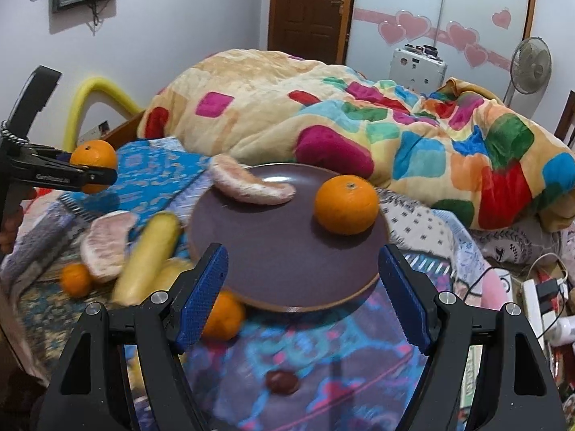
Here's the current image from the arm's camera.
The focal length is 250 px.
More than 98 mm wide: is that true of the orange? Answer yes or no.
no
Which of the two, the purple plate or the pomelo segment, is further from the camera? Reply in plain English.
Between the purple plate and the pomelo segment, the more distant from the lens is the pomelo segment.
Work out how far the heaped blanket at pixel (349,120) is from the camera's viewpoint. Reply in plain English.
The camera sees the heaped blanket at a depth of 559 mm.
